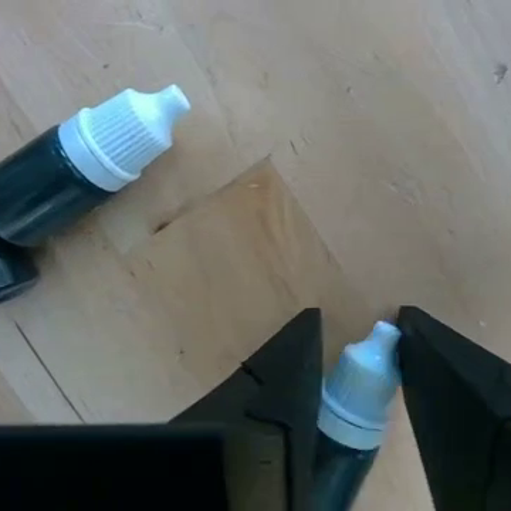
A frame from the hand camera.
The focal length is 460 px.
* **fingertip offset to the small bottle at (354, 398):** Left by 5 mm, then down by 7 mm, then back by 16 mm.
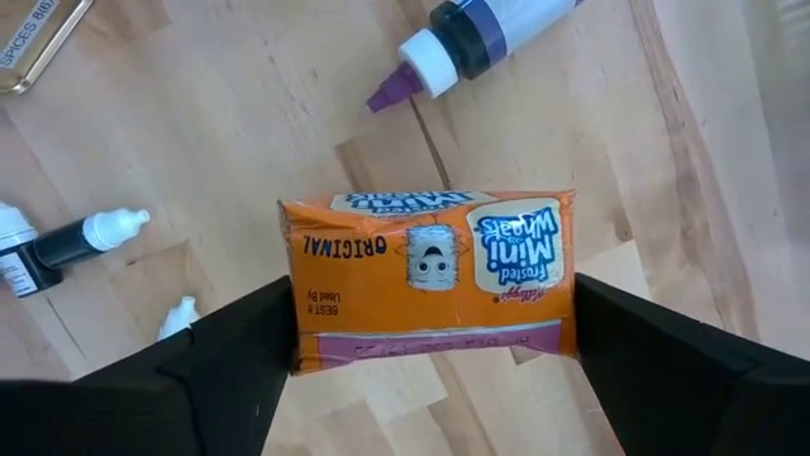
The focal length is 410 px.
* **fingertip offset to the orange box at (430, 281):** Left by 5 mm, then up by 14 mm, then back by 18 mm.
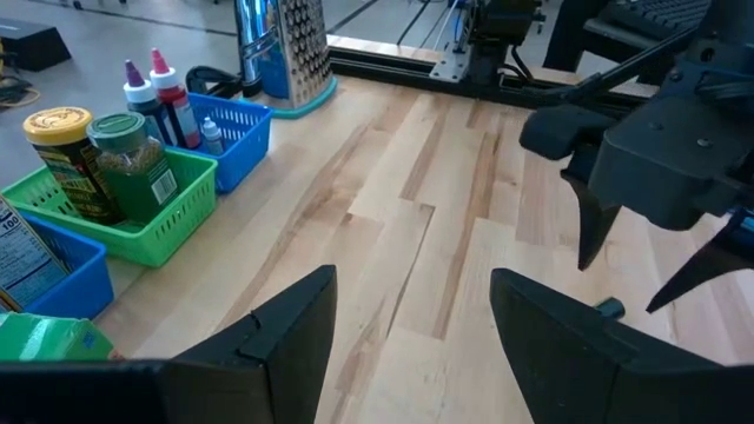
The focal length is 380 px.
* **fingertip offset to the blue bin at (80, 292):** Left by 233 mm, then down by 94 mm, then forward by 147 mm.
